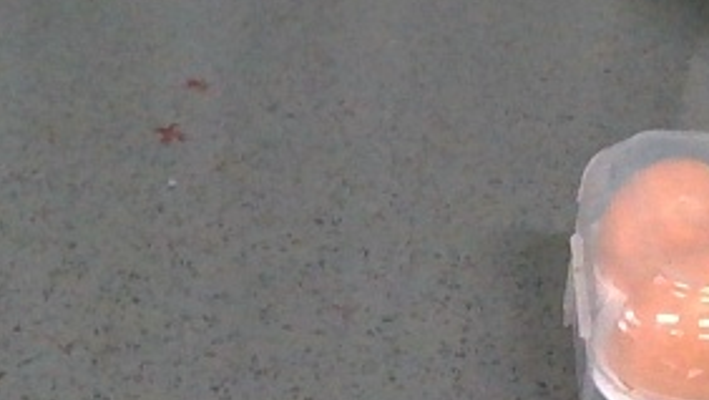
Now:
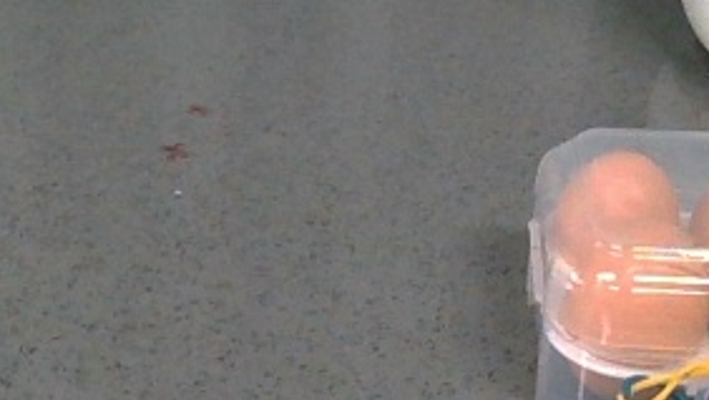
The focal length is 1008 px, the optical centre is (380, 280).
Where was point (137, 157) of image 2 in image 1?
[127, 139]
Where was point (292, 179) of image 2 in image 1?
[300, 168]
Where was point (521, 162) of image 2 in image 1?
[553, 151]
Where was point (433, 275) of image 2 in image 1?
[457, 287]
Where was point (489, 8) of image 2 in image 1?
out of view
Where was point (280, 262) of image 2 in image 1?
[284, 270]
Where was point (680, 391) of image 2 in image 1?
out of view
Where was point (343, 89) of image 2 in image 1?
[356, 62]
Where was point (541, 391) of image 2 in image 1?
out of view
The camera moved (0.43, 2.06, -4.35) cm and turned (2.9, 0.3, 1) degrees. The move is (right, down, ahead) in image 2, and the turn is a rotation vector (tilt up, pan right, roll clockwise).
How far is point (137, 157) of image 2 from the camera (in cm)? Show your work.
In image 1: (127, 139)
Lens distortion: small
Corrected for the turn = (127, 139) rotated by (-2.9, -0.3, -1) degrees = (121, 195)
Parallax in y = 195 - 157 = 38 px
Pixels from centre = 195 - 280 = -85 px
Depth = (focal length · move down - pixels from centre · move ahead) / parallax = (1008 · 2.06 - (-85) · (-4.35)) / 38 = (2076.48 - 369.75) / 38 = 1706.73 / 38 = 44.9 cm
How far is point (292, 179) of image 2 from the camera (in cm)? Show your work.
In image 1: (300, 168)
Lens distortion: small
Corrected for the turn = (300, 168) rotated by (-2.9, -0.3, -1) degrees = (294, 221)
Parallax in y = 221 - 179 = 42 px
Pixels from centre = 221 - 280 = -59 px
Depth = (focal length · move down - pixels from centre · move ahead) / parallax = (1008 · 2.06 - (-59) · (-4.35)) / 42 = (2076.48 - 256.65) / 42 = 1819.83 / 42 = 43.3 cm
